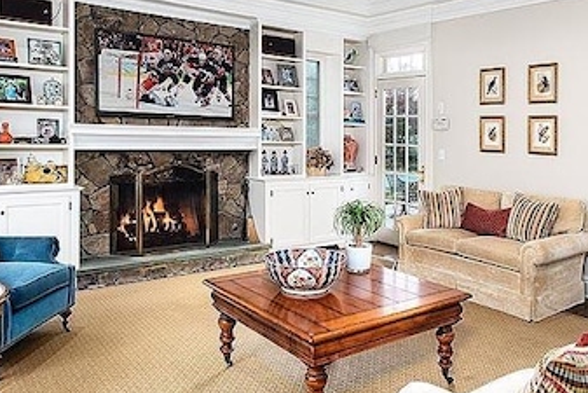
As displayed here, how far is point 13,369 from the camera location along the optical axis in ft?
11.6

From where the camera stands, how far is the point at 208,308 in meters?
4.59

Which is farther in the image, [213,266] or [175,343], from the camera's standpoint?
[213,266]

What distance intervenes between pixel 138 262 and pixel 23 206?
3.58ft

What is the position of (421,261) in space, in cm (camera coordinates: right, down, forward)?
(114, 57, 512)

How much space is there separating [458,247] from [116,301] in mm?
2781

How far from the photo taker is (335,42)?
21.7ft

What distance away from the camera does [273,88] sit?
639 centimetres

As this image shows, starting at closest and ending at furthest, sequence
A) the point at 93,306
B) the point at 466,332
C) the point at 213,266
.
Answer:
1. the point at 466,332
2. the point at 93,306
3. the point at 213,266

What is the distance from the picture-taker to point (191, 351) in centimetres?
374

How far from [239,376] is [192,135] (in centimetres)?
302

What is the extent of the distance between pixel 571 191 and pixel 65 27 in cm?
466

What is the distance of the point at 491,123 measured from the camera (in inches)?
216

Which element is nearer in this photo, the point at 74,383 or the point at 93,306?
the point at 74,383

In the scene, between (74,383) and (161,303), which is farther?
(161,303)

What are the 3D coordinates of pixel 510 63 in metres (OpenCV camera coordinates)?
(2.08, -1.27, 5.26)

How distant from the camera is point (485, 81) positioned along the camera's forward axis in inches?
217

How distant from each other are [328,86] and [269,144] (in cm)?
103

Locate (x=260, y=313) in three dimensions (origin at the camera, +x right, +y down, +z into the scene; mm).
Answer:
(-152, 568, 2954)

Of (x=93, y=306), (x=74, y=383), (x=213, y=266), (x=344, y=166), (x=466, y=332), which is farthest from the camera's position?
(x=344, y=166)

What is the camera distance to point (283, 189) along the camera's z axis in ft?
20.6

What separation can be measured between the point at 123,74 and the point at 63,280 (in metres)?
2.44

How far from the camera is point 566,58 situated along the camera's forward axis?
15.7 feet
